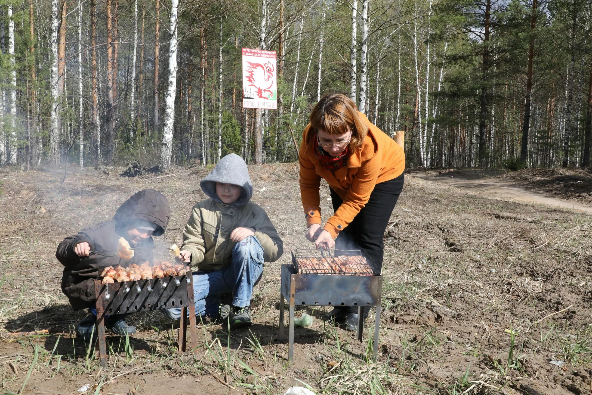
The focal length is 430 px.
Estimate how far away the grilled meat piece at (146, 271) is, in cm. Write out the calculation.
Edge pixels: (146, 261), (149, 279)
Real size ≈ 11.1 cm
Size in the image = √((149 − 146)² + (279 − 261)²) = 18 px
Distance from the camera = focal length × real size / size in the image = 430 × 11.1 / 18 = 265.2 cm
